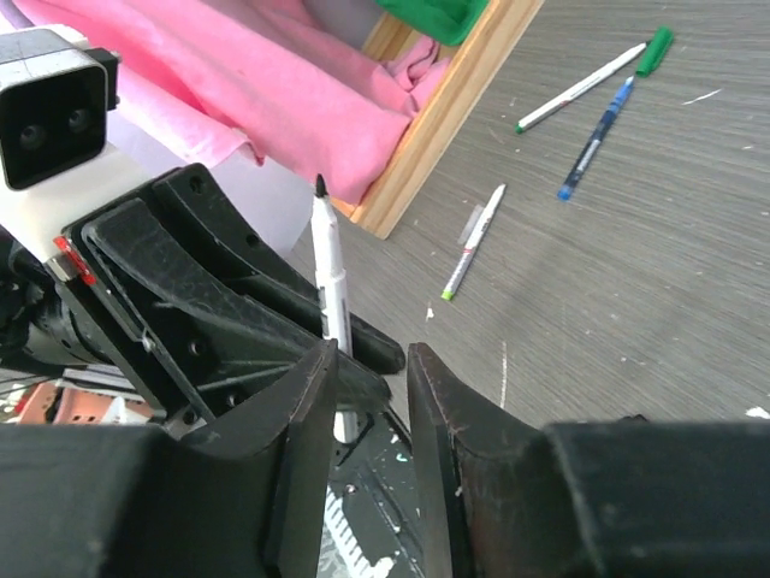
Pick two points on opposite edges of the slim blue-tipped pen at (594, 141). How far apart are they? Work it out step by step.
Actual span ≈ 12.0 cm
Opposite edges: (561, 198), (632, 77)
Span in the image = √((632 − 561)² + (198 − 77)²) = 140 px
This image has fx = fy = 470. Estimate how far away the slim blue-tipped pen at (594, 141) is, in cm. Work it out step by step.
Depth = focal length × actual span / span in the image = 470 × 12.0 / 140 = 40.3 cm
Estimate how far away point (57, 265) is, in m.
0.166
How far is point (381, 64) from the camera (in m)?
0.677
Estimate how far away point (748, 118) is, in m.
0.334
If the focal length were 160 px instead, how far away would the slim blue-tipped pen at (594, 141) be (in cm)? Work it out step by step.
Depth = focal length × actual span / span in the image = 160 × 12.0 / 140 = 13.7 cm
